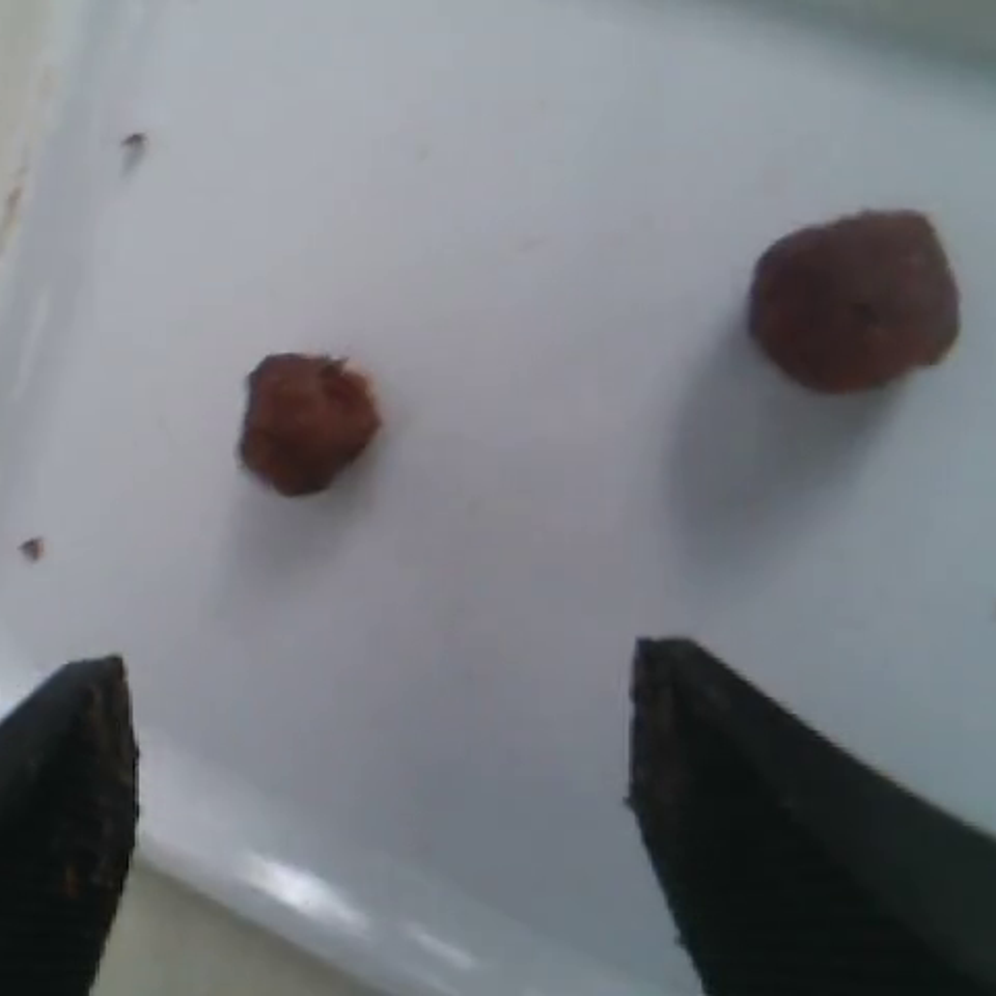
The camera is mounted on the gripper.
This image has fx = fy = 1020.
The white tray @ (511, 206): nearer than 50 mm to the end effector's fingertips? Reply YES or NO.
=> NO.
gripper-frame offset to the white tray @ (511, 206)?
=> Right 24 mm; up 50 mm; forward 78 mm.
